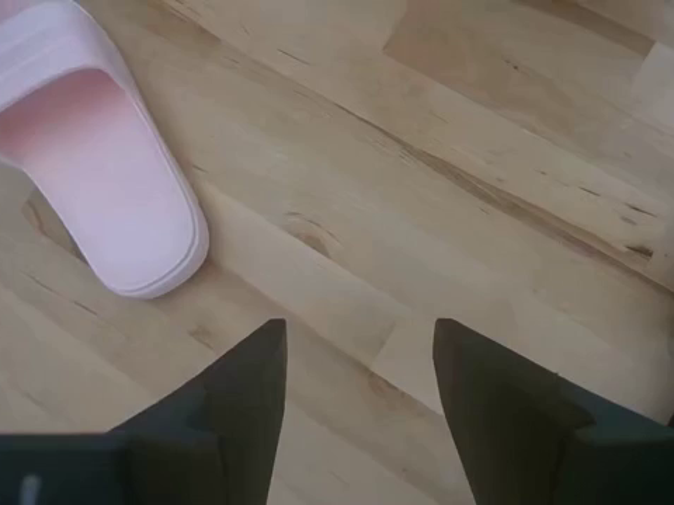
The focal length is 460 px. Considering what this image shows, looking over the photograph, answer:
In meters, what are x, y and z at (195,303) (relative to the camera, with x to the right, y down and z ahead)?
(-0.094, 0.034, 0.300)

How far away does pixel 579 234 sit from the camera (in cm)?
28.7

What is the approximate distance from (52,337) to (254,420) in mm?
300

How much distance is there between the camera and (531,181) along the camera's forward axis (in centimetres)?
29.3

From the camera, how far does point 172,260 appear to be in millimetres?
287

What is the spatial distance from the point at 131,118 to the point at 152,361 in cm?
16.3

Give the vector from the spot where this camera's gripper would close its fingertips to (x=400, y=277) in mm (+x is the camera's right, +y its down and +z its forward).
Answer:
(33, -3, 182)

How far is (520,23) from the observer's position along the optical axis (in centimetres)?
30.6

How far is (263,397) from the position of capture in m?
0.077

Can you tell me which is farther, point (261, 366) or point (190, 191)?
point (190, 191)

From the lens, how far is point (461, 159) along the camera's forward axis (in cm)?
29.8

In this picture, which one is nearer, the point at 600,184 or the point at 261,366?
the point at 261,366

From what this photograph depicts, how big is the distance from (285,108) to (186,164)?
7.9cm

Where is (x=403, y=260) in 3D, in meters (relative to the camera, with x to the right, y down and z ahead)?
(0.042, 0.005, 0.293)

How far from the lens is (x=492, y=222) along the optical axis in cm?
29.2

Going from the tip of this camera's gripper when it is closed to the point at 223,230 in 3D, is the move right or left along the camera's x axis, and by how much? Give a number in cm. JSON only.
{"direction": "left", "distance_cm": 8.3}

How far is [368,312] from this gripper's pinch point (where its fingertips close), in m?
0.183

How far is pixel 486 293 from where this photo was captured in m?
0.287

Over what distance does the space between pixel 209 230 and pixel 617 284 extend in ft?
0.854

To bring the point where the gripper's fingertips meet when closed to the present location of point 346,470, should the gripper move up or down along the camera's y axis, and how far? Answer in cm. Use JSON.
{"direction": "down", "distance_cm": 11.5}

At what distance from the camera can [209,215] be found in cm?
30.7

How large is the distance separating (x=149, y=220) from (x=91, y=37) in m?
0.128

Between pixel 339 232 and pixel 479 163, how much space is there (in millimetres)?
101

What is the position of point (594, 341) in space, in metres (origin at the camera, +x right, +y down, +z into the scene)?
(0.155, 0.054, 0.278)
